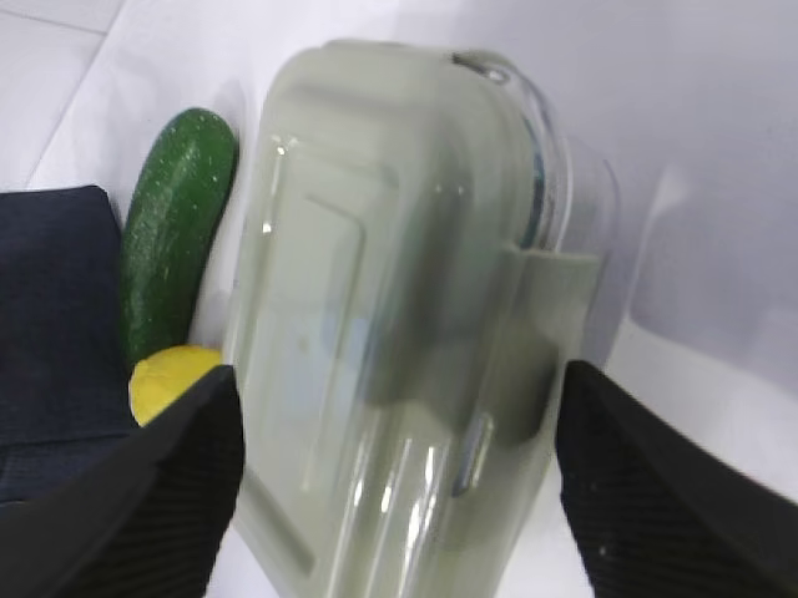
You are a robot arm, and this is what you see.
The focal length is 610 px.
the lunch box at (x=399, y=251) offset from fingertips along pointing direction: 0.7 cm
range to the cucumber from gripper tips: 22.5 cm
Image vertical correction to aim the fingers at the lunch box: up
